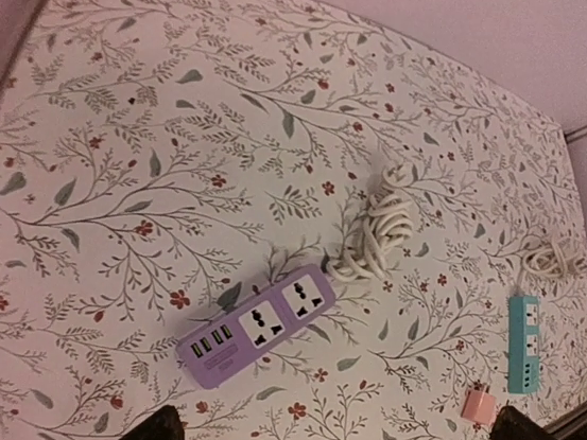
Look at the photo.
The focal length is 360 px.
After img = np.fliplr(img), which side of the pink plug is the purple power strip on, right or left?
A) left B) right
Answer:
B
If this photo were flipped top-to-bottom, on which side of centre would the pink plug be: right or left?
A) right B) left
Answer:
A
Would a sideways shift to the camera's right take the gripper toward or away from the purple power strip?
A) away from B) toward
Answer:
A
